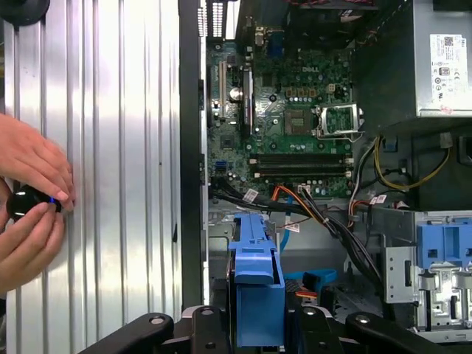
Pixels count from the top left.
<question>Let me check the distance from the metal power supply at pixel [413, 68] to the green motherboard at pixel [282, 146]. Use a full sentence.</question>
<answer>The metal power supply at pixel [413, 68] and the green motherboard at pixel [282, 146] sit about 7.7 inches from each other.</answer>
